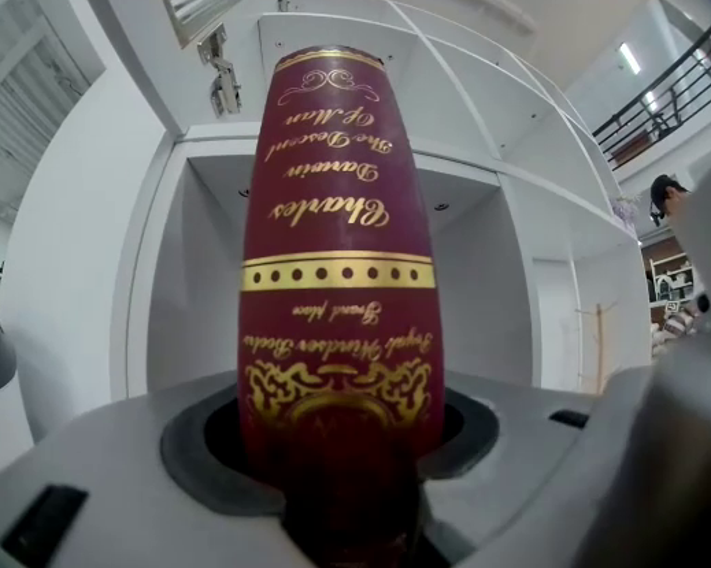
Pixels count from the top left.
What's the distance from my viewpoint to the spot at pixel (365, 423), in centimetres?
approximately 6.0 cm
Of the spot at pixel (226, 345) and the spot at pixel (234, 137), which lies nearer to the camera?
the spot at pixel (234, 137)
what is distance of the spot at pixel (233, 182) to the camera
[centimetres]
approximately 13.4 cm
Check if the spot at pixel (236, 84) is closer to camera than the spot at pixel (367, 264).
no
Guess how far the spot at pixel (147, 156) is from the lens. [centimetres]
approximately 23.8 cm
